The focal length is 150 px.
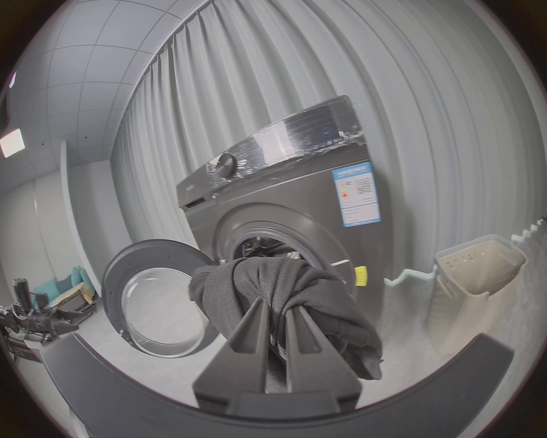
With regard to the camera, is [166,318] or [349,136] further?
[166,318]

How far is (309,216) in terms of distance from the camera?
299mm

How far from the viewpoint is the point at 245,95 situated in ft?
2.428

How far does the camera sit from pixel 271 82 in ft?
2.134

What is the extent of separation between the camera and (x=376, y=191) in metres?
0.226

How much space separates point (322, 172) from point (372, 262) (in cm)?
21.2

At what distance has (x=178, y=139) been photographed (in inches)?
41.15

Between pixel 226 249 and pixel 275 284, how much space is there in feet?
1.350

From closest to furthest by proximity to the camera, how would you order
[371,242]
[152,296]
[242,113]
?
[371,242] < [152,296] < [242,113]

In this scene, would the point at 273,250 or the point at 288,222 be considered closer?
the point at 288,222

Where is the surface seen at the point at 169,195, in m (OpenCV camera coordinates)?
(-1.070, -0.242, 1.326)

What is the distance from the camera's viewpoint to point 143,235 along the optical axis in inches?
81.13

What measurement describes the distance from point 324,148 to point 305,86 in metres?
0.714

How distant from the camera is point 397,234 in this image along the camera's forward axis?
651 mm

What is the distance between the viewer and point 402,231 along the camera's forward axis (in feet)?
2.152

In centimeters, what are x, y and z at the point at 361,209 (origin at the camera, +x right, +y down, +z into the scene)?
(16.2, -1.7, 24.7)

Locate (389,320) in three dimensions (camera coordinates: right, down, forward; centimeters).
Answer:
(55.4, 48.7, 50.0)

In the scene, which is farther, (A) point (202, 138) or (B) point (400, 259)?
(A) point (202, 138)

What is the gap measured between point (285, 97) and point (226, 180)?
676 mm

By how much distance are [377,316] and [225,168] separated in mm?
536

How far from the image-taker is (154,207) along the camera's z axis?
5.190 ft

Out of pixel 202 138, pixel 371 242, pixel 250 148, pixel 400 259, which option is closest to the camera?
pixel 371 242

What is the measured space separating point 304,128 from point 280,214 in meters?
0.186
